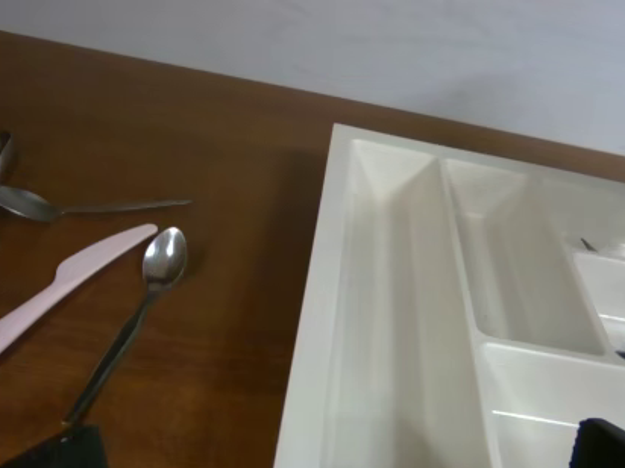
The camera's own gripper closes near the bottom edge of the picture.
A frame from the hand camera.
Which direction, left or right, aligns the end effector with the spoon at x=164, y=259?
left

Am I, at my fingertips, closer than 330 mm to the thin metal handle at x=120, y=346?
yes

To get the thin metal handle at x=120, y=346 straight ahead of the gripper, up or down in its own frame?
down

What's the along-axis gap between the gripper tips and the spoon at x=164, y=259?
209 mm

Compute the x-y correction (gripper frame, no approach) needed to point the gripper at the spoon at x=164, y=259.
111 mm left / 55 mm down

